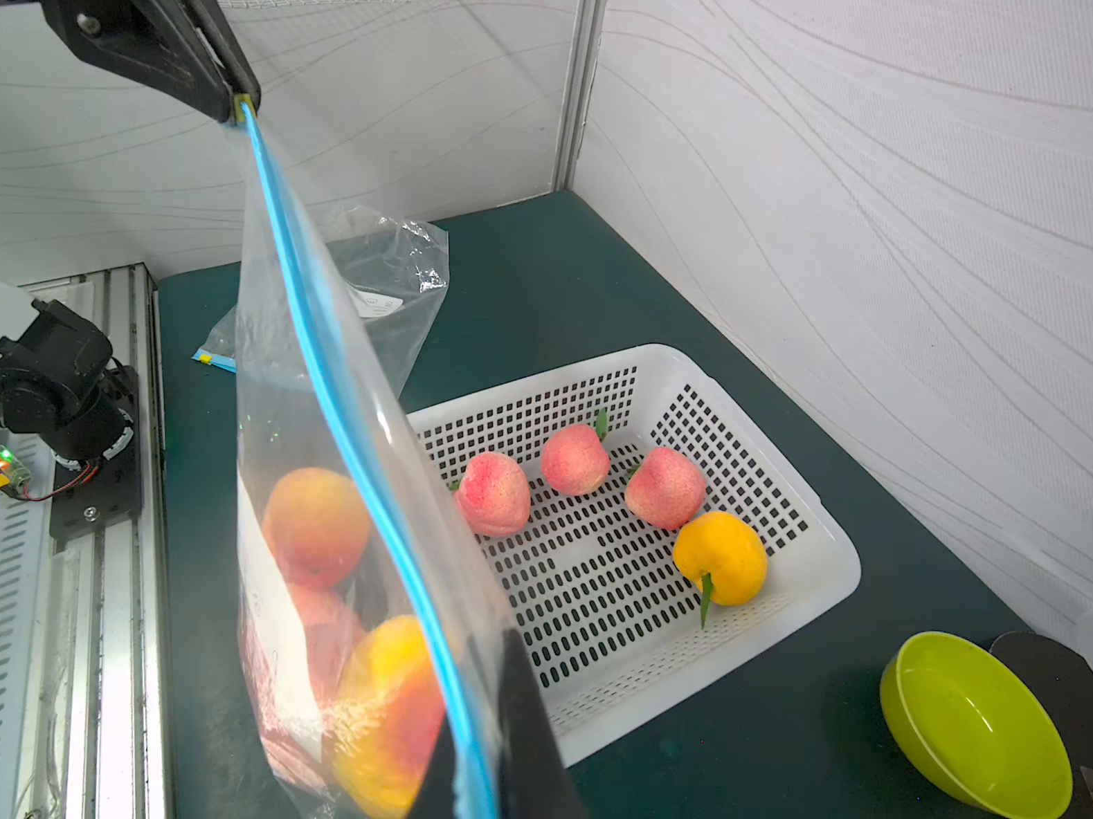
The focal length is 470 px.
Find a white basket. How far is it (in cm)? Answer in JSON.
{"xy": [603, 601], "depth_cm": 43.8}
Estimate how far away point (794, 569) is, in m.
0.399
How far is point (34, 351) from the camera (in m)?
0.377
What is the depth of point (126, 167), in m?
0.602
